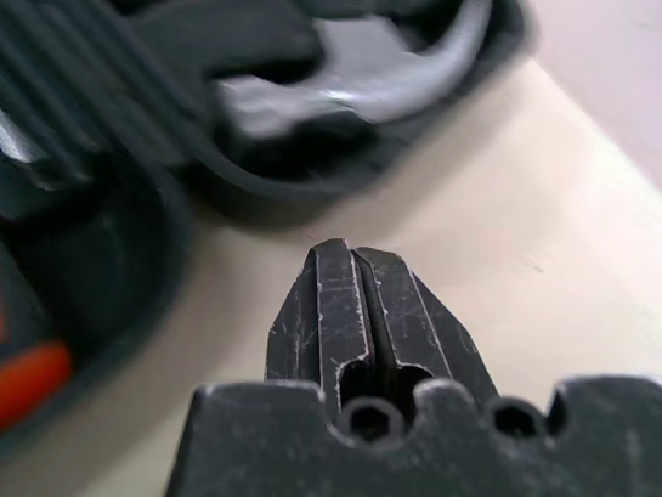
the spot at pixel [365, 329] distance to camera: 7.0 cm.
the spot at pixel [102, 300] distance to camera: 11.4 cm.
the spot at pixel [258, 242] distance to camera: 13.7 cm.
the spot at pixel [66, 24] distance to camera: 11.6 cm.
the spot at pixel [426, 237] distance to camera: 15.8 cm.
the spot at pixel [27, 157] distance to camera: 11.1 cm.
